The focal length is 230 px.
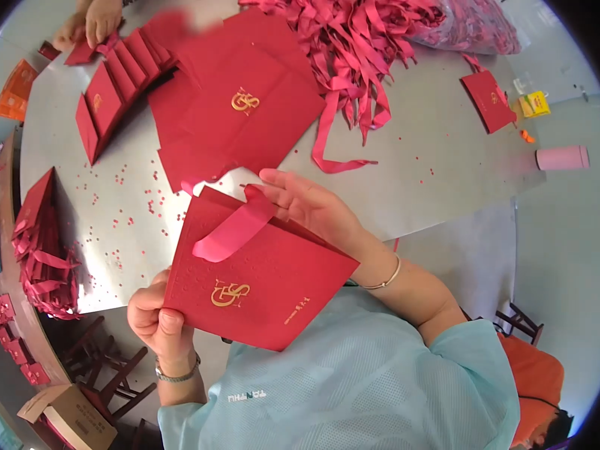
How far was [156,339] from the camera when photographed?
16.4cm

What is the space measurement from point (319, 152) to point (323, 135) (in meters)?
0.025

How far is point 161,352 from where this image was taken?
0.162 m

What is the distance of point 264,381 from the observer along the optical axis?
0.630 feet

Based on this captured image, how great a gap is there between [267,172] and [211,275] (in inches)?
6.38

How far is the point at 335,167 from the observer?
31.4 centimetres

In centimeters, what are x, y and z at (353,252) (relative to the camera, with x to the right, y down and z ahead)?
(5.9, 2.9, 24.7)

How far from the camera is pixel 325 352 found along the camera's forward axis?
20.8 cm

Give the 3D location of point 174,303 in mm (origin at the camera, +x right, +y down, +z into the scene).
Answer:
(-100, 62, 156)

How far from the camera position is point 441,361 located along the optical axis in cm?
16.4

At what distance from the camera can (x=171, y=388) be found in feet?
0.735

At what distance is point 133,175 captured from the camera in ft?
0.926

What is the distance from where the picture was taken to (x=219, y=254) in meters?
0.143

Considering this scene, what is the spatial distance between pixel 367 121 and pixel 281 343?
12.66 inches

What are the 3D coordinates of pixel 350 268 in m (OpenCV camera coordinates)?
(0.043, 0.036, 0.188)

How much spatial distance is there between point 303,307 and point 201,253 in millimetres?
110
